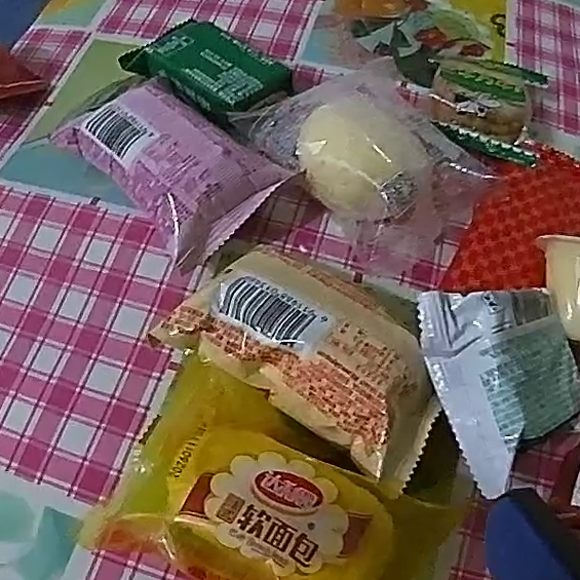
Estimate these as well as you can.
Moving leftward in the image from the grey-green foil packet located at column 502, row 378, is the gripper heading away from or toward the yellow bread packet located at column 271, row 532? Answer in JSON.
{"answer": "toward"}

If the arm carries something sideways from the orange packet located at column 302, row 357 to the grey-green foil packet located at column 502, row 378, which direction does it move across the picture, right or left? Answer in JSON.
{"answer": "right"}

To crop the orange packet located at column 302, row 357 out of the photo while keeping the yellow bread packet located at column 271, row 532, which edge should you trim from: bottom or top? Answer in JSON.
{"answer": "top"}

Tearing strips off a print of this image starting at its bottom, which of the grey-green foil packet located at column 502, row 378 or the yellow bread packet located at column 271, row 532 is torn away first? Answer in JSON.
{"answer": "the yellow bread packet"}

